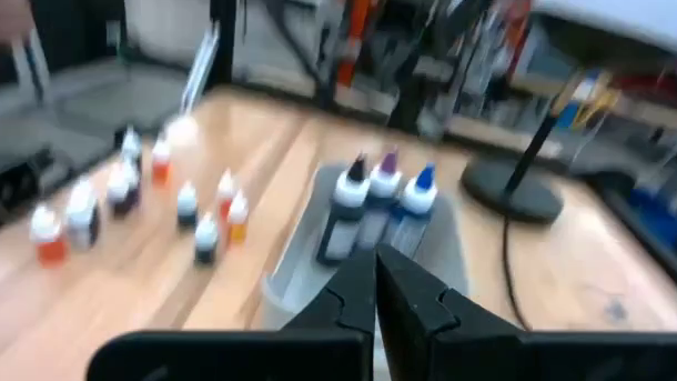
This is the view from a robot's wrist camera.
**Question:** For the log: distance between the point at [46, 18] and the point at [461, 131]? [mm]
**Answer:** Close to 2535 mm.

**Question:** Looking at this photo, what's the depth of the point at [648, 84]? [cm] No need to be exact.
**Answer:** I'd say 328 cm.

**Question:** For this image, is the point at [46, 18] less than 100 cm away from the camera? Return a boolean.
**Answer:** False

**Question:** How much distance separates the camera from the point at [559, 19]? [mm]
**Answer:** Close to 406 mm.

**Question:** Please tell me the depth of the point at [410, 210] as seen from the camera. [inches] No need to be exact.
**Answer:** 13 in or so.

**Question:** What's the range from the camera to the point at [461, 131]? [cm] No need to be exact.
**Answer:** The camera is 73 cm from the point at [461, 131].

